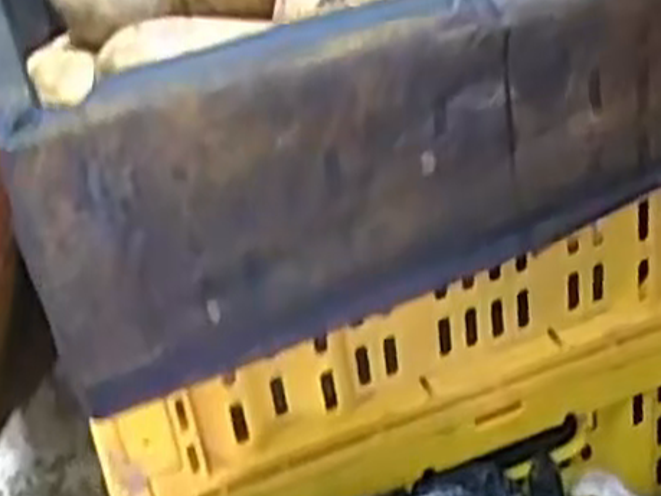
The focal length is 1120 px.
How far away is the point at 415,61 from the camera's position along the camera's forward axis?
46.6cm

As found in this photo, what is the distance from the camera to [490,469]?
2.014 feet

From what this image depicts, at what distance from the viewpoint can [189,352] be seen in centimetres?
50.1

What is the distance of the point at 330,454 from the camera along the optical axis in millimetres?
561

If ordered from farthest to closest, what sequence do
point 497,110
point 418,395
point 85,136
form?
point 418,395, point 497,110, point 85,136

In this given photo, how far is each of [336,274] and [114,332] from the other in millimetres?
103

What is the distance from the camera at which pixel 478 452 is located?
1.972 feet

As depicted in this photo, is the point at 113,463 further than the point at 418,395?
No

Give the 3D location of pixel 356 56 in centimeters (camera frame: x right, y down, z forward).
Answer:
(1.1, -7.9, 45.9)

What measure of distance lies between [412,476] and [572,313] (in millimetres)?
120

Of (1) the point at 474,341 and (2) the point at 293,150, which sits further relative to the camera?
(1) the point at 474,341

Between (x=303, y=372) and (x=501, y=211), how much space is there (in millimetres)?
123

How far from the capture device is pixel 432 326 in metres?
0.56

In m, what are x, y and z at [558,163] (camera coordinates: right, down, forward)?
(0.110, -0.041, 0.535)

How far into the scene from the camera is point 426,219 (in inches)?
20.46

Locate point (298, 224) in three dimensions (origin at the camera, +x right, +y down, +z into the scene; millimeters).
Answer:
(-14, -11, 499)

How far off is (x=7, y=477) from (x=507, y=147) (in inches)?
23.12

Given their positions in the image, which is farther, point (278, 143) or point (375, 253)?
point (375, 253)

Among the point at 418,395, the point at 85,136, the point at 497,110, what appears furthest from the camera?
the point at 418,395

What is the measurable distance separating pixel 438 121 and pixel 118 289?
0.510ft

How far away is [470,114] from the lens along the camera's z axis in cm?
49.4

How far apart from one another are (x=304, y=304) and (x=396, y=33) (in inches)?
5.22

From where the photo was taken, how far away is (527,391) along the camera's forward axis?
0.59 meters
